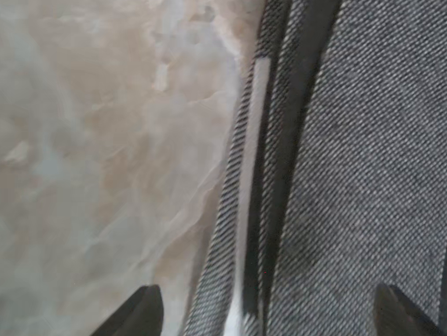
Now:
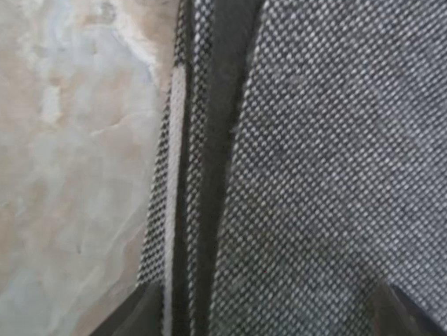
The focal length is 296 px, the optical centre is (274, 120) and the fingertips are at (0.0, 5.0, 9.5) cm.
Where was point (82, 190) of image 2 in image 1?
[177, 146]
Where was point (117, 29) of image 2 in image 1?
[214, 27]
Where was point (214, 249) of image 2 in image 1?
[287, 192]
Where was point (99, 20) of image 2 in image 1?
[202, 19]
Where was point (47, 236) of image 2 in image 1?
[147, 180]
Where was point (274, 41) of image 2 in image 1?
[340, 46]
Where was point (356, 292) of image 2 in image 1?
[382, 238]
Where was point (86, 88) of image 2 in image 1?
[188, 68]
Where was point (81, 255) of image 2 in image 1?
[172, 198]
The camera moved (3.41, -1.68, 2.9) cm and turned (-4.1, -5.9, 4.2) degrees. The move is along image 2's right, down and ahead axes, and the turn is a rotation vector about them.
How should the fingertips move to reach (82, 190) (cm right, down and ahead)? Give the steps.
In image 1: (177, 146)
Lens distortion: small
Without the rotation = (177, 146) rotated by (4.1, 5.9, -4.2) degrees = (211, 130)
Disparity in x = 211 − 82 = 129 px
Pixels from centre = 211 − 274 = -63 px
Depth = (focal length × move right − pixels from centre × move ahead) ÷ disparity = (296 × 3.41 − (-63) × 2.9) ÷ 129 = (1009.36 − (-182.7)) ÷ 129 = 1192.06 ÷ 129 = 9.2 cm
Right of the camera ≈ -6.0 cm
Down from the camera ≈ 2.0 cm
From the fingertips = (right, down, depth) − fingertips = (-6.0, 2.0, 9.2) − (0.0, 5.0, 9.5) = (-6.0, -3.0, -0.3) cm
Would closing now pinch that exact spot? no
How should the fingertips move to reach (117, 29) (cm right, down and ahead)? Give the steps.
In image 1: (214, 27)
Lens distortion: small
Without the rotation = (214, 27) rotated by (4.1, 5.9, -4.2) degrees = (237, 9)
Disparity in x = 237 − 117 = 120 px
Pixels from centre = 237 − 274 = -37 px
Depth = (focal length × move right − pixels from centre × move ahead) ÷ disparity = (296 × 3.41 − (-37) × 2.9) ÷ 120 = (1009.36 − (-107.3)) ÷ 120 = 1116.66 ÷ 120 = 9.3 cm
Right of the camera ≈ -5.0 cm
Down from the camera ≈ -2.7 cm
From the fingertips = (right, down, depth) − fingertips = (-5.0, -2.7, 9.3) − (0.0, 5.0, 9.5) = (-5.0, -7.7, -0.2) cm
Would closing now pinch that exact spot? no
